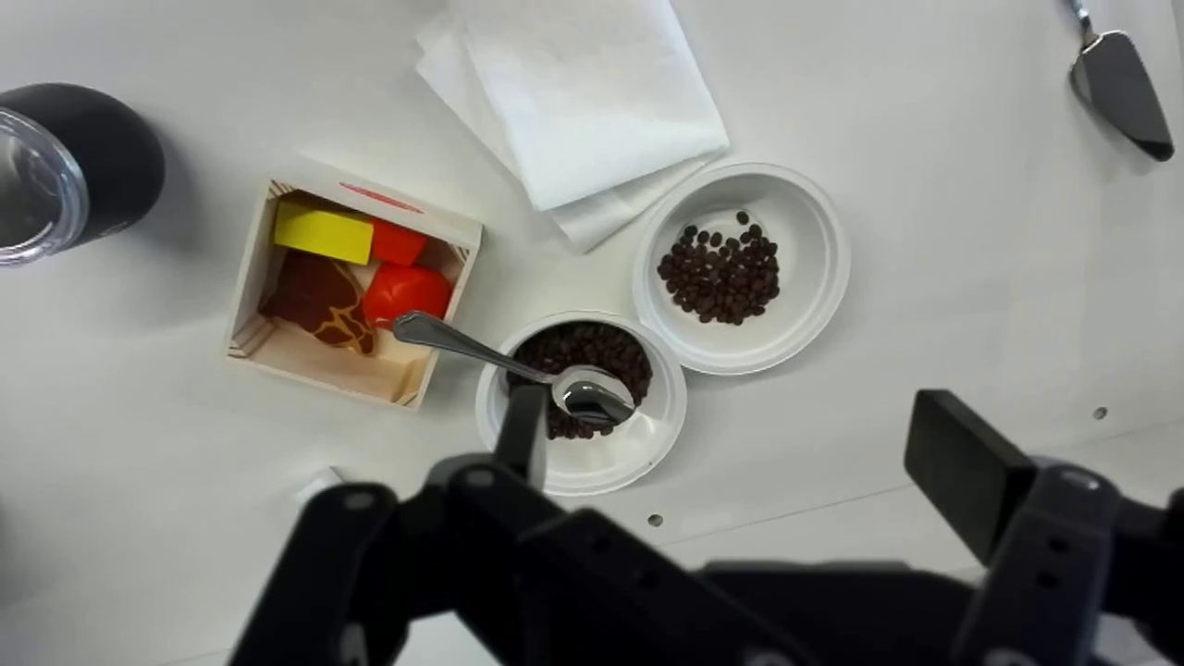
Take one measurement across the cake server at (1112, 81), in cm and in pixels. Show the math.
Actual size ~ 5.0 cm
Edge pixels: (1079, 97), (1144, 67)
Size in pixels = sqrt((1144 - 1079)**2 + (97 - 67)**2) = 72 px
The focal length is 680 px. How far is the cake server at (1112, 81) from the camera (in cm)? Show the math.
Depth = focal length * actual size / size in pixels = 680 * 5.0 / 72 = 47.2 cm
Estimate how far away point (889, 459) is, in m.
0.620
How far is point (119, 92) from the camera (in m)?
0.427
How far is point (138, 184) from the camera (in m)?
0.399
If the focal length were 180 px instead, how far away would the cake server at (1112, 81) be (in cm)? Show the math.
Depth = focal length * actual size / size in pixels = 180 * 5.0 / 72 = 12.5 cm
